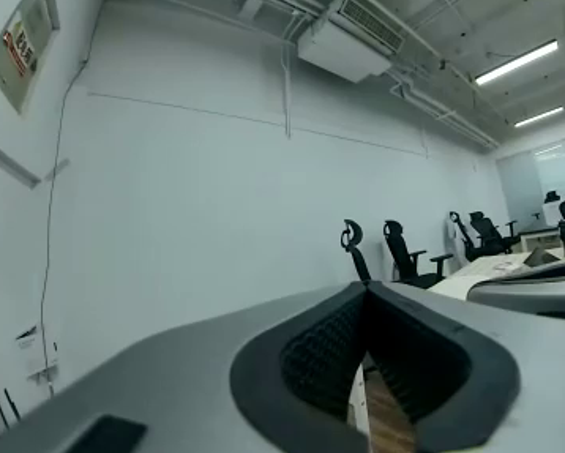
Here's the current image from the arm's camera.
nearer the camera, the point at [502, 82] or the point at [540, 62]: The point at [540, 62].
nearer the camera, the point at [158, 76] or the point at [297, 74]: The point at [158, 76].
sensor-to-point at [213, 119] distance: 1.69 m.
the point at [256, 302] camera depth: 1.76 m.
line length the point at [158, 76] to the point at [502, 82]: 5.21 m.
